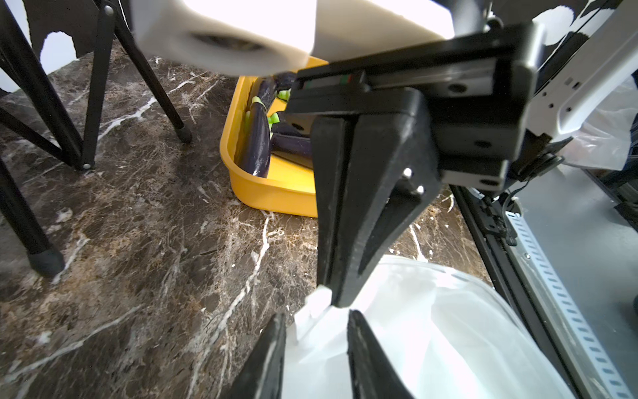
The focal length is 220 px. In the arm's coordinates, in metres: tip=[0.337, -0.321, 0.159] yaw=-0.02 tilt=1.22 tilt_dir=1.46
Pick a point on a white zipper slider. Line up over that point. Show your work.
White zipper slider: at (316, 306)
Spot straight below the gripper: (313, 319)
Offset right in the image ≈ -0.001 m
Offset up in the image ≈ 0.002 m
Image right, in the arm's axes = (cos(yaw), sin(yaw)) = (cos(-0.02), sin(-0.02)) = (1.000, -0.020)
Image up, in the arm's axes = (-sin(yaw), cos(yaw)) = (0.020, 1.000)
Move = offset right × image right + offset up × image up = -0.001 × (1.000, -0.020) + 0.002 × (0.020, 1.000) = (-0.001, 0.002) m
Target = tip + move = (0.337, -0.321) + (-0.001, 0.002) = (0.336, -0.319) m
Length of the move = √((-0.001)² + 0.002²) = 0.002 m
Lined up before moving (within 0.02 m)? 0.002 < 0.02, so yes
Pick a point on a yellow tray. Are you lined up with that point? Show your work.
Yellow tray: at (272, 197)
Spot straight below the gripper: (313, 319)
Offset right in the image ≈ -0.025 m
Offset up in the image ≈ 0.144 m
Image right, in the arm's axes = (cos(yaw), sin(yaw)) = (cos(-0.02), sin(-0.02)) = (1.000, -0.020)
Image up, in the arm's axes = (-sin(yaw), cos(yaw)) = (0.020, 1.000)
Move = offset right × image right + offset up × image up = -0.025 × (1.000, -0.020) + 0.144 × (0.020, 1.000) = (-0.022, 0.144) m
Target = tip + move = (0.337, -0.321) + (-0.022, 0.144) = (0.315, -0.177) m
Length of the move = √((-0.022)² + 0.144²) = 0.146 m
Lined up (within 0.02 m)? 0.146 ≥ 0.02, so no
